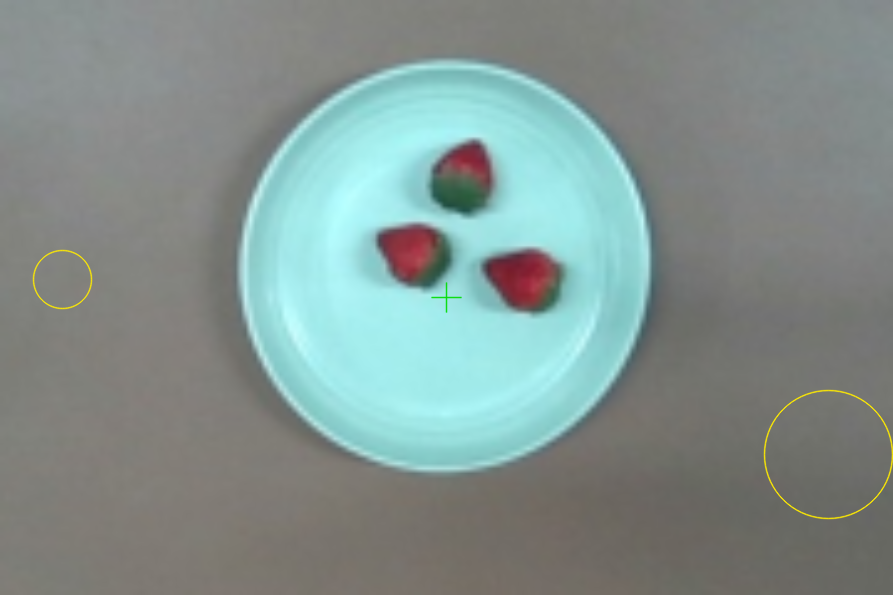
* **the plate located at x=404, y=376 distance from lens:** 59 cm
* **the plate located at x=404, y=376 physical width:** 20 cm
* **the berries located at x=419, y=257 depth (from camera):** 55 cm
